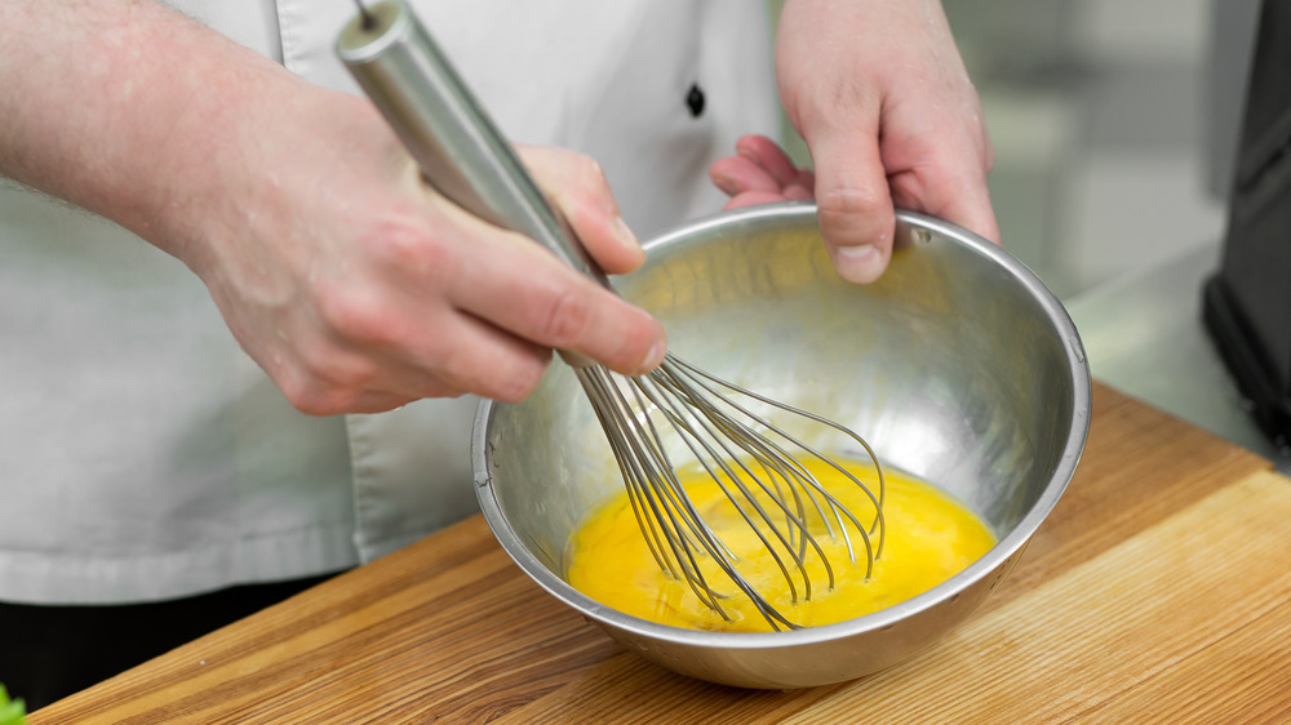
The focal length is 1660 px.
Kindly provide the distance between the stainless steel mixing bowl at (835, 359) and the spot at (816, 81). Give it in centimeters. Tell me briefly. roughly 11.3 centimetres
What's farther from the viewpoint: the spot at (470, 253) or the spot at (816, 81)? Tell me briefly. The spot at (816, 81), I'd say.
Estimate the true distance between the spot at (988, 498) and the spot at (35, 395). Give it in centimeters. Tell me briefly. 37.5 centimetres
how about the stainless steel mixing bowl, is it farther than 44 centimetres from the camera
Yes or no? yes
what depth is the spot at (35, 395) at
Give it in centimeters. Answer in a sentence. The depth is 66.1 centimetres.
Along the viewing direction, how far away is the spot at (988, 498), in centimeters? Answer in a sentence. The spot at (988, 498) sits about 62.3 centimetres away.
